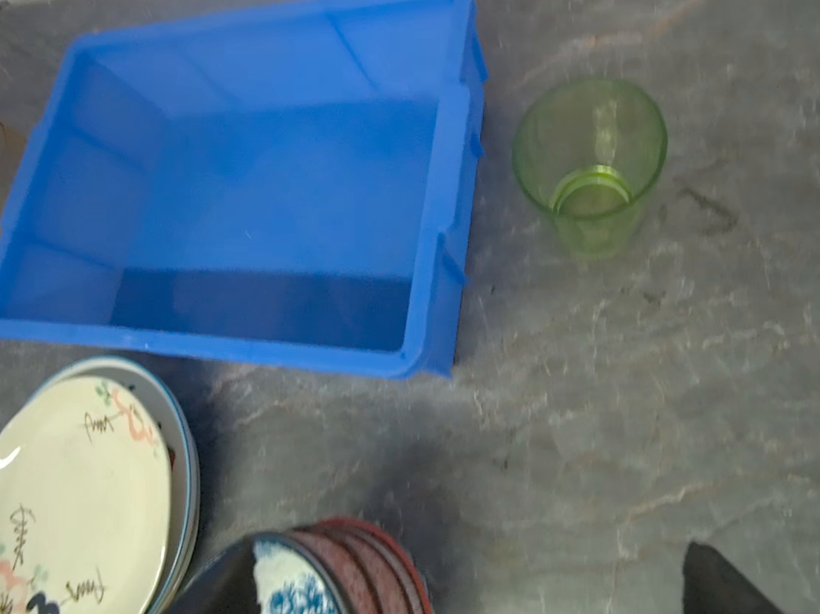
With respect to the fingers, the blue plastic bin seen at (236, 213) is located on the left.
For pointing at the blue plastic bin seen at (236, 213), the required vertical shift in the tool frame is down.
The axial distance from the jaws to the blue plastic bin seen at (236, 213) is 37 cm.
